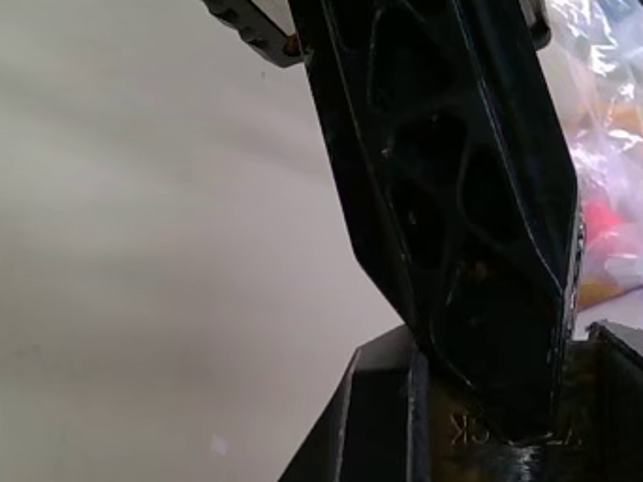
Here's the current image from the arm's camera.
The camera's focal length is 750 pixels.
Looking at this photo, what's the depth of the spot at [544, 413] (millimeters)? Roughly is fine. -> roughly 86mm
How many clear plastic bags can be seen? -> There is one clear plastic bag.
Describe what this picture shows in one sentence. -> Black parts of a gripper fill the middle and bottom of the view over a plain pale surface, with a shiny clear plastic bag holding colourful things at the right edge.
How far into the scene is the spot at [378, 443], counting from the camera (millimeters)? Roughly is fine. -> roughly 69mm
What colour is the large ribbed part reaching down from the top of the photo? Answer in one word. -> Black
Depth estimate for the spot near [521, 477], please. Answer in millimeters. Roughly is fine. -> roughly 88mm
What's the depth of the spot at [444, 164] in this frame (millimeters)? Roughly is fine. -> roughly 90mm
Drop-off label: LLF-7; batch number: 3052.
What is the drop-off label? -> It is LLF-7.
